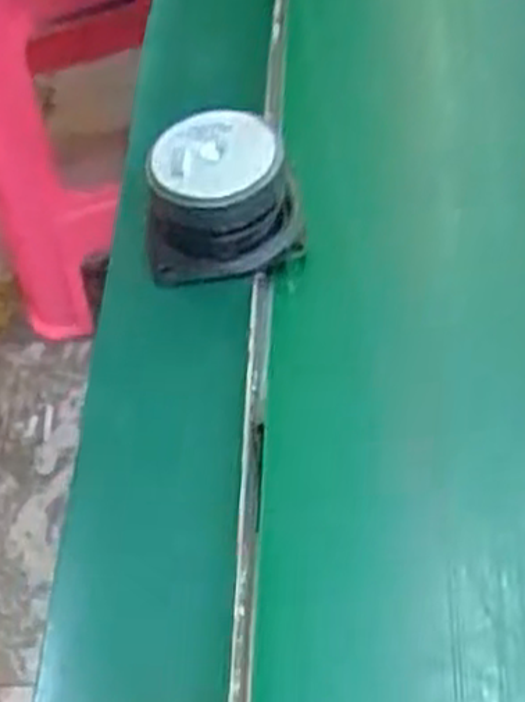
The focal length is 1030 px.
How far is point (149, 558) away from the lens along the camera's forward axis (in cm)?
30.8

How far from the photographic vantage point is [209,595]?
30.3cm

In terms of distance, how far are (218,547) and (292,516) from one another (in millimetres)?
25

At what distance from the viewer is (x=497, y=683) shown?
0.241 m

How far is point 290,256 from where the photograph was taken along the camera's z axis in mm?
342

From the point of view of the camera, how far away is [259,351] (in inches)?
12.76

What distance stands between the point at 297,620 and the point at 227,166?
0.142 meters

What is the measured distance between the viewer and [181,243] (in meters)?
0.337

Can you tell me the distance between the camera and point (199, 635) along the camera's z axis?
302mm

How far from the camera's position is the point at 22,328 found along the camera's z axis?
4.470 ft

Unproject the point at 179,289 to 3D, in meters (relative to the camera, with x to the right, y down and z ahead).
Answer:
(-0.027, -0.019, 0.341)

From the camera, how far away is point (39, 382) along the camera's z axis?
1.317 m

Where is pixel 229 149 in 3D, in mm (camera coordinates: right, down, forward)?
(-10, -60, 333)

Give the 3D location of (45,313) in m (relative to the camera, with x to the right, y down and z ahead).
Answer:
(-0.306, -0.048, 1.474)
